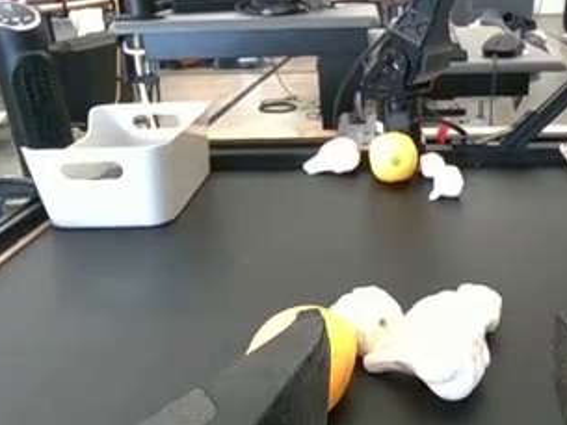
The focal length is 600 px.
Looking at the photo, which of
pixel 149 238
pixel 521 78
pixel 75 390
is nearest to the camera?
pixel 75 390

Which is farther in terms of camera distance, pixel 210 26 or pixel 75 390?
pixel 210 26

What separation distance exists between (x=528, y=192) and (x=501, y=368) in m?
0.32

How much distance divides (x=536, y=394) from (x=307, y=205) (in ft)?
1.19

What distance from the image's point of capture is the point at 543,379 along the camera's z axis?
1.126ft

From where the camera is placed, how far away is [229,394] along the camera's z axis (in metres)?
0.07

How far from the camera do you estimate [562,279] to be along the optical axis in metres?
0.45

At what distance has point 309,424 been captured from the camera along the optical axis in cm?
8.7

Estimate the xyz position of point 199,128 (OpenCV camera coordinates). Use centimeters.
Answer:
(-9.1, -9.5, 71.6)

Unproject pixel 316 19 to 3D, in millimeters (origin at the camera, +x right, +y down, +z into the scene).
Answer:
(62, -335, 1062)

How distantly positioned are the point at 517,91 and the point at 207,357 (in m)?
0.85

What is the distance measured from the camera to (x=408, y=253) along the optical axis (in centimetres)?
51.8

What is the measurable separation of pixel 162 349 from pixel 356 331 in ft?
0.46

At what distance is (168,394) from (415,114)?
1.567 feet

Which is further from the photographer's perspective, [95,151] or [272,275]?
[95,151]

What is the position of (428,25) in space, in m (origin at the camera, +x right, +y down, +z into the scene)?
(0.161, -0.208, 0.656)

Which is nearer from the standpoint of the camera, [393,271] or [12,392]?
[12,392]

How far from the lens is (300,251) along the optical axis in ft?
1.79

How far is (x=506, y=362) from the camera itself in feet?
1.19

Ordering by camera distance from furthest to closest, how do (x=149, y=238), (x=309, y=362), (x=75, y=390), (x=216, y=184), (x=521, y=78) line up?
1. (x=521, y=78)
2. (x=216, y=184)
3. (x=149, y=238)
4. (x=75, y=390)
5. (x=309, y=362)

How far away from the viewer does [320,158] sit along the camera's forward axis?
0.74m

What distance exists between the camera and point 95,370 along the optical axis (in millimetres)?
411

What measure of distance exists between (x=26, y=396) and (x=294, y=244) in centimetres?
25.1
